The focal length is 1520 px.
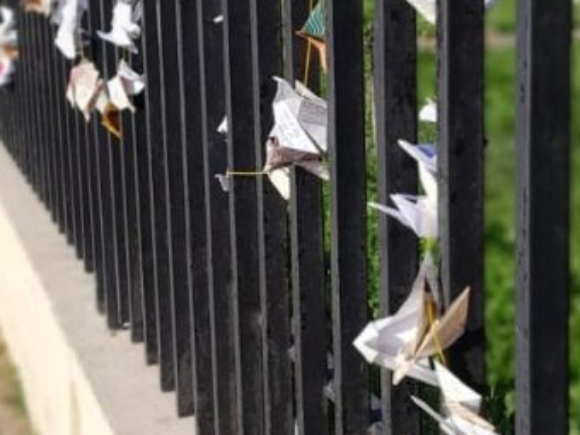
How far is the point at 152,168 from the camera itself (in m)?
2.67

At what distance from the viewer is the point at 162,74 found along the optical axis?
8.39ft

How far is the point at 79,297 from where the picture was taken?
3575 millimetres

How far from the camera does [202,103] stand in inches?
93.5

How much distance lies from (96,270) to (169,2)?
99 centimetres

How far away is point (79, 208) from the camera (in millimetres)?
3627

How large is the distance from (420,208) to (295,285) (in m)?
0.39

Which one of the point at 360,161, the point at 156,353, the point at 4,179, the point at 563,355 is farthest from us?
the point at 4,179

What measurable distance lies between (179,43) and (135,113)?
1.24 ft

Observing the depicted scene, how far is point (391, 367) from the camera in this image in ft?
5.66

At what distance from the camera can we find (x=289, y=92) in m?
1.98

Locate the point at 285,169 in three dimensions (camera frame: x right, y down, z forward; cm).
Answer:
(-1, -7, 207)

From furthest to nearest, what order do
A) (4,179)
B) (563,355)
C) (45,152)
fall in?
(4,179), (45,152), (563,355)

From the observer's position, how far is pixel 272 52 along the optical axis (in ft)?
6.86

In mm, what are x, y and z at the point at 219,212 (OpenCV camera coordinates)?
(-112, -8, 2400)

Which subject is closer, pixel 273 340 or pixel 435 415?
pixel 435 415

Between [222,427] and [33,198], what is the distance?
2398mm

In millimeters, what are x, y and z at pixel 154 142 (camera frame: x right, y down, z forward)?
(-239, -132, 2669)

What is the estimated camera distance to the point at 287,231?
7.18 ft

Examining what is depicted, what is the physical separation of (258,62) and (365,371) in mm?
457

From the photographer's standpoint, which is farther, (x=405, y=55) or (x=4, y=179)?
(x=4, y=179)

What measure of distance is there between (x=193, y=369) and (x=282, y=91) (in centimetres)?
73

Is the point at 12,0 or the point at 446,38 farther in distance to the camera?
the point at 12,0
